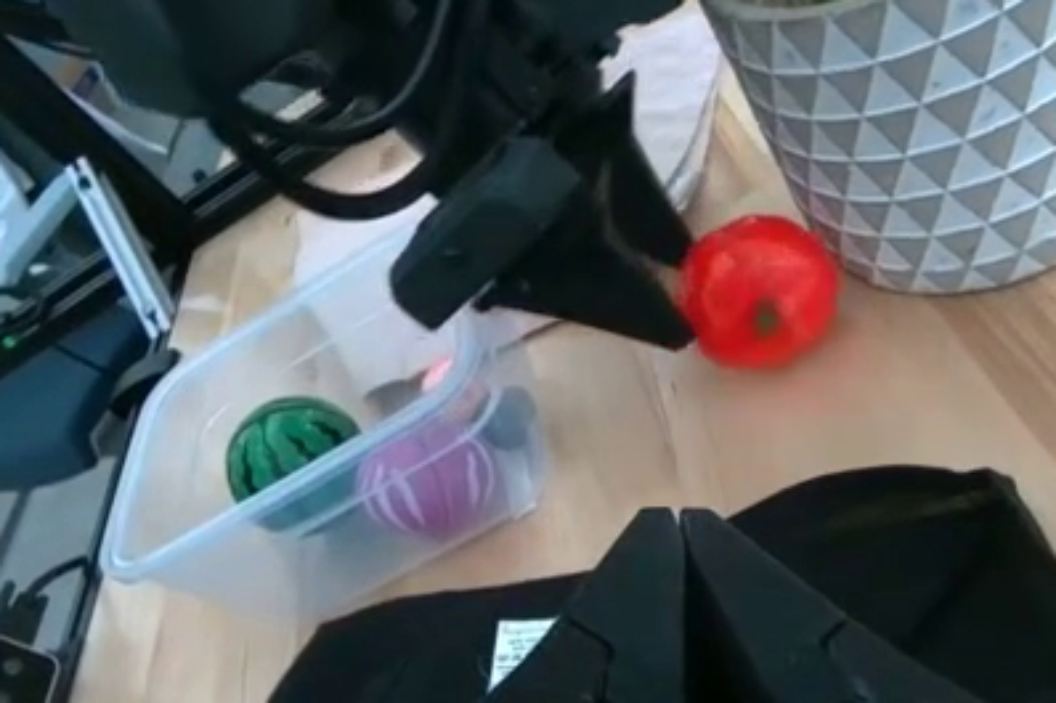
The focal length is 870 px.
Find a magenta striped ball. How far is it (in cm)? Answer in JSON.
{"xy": [428, 473], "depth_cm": 30.9}
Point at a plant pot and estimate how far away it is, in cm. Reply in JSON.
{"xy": [951, 88], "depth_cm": 24.9}
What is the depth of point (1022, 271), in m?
0.30
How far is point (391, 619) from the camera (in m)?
0.34
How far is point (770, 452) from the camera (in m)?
0.31
